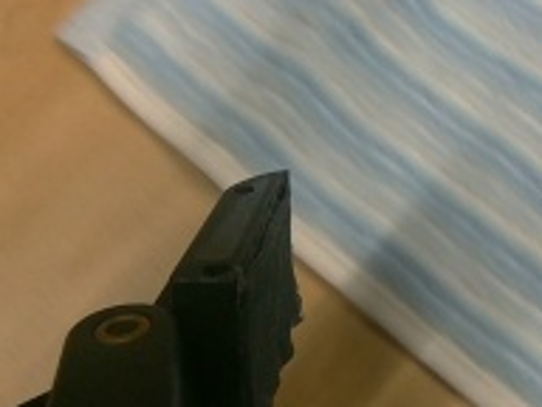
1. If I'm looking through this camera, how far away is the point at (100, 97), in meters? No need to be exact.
0.17 m
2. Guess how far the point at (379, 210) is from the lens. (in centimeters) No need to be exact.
15 cm
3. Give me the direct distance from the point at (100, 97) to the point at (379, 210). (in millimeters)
79 mm
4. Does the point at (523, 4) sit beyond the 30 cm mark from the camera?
nope
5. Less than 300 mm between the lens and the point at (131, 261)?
yep
